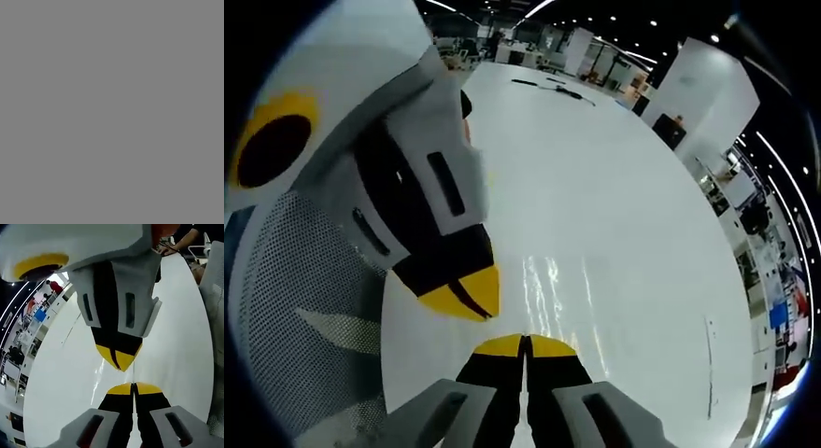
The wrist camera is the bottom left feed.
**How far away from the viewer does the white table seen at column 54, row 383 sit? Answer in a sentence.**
In this image, the depth of the white table seen at column 54, row 383 is roughly 381 mm.

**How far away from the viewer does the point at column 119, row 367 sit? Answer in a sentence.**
In this image, the depth of the point at column 119, row 367 is roughly 132 mm.

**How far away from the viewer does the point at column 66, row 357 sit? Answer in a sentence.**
In this image, the depth of the point at column 66, row 357 is roughly 414 mm.

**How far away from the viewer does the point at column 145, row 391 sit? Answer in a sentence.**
In this image, the depth of the point at column 145, row 391 is roughly 84 mm.

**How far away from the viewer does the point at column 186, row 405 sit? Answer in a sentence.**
In this image, the depth of the point at column 186, row 405 is roughly 115 mm.

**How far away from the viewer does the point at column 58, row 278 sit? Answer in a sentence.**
In this image, the depth of the point at column 58, row 278 is roughly 5000 mm.

